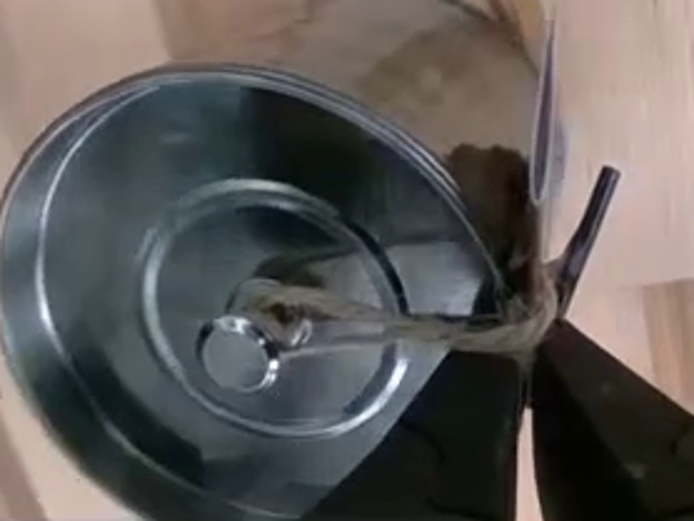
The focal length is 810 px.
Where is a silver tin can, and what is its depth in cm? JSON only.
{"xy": [248, 170], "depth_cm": 11.5}
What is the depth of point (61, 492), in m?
0.241
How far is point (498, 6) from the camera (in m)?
0.180
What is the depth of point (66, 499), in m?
0.242
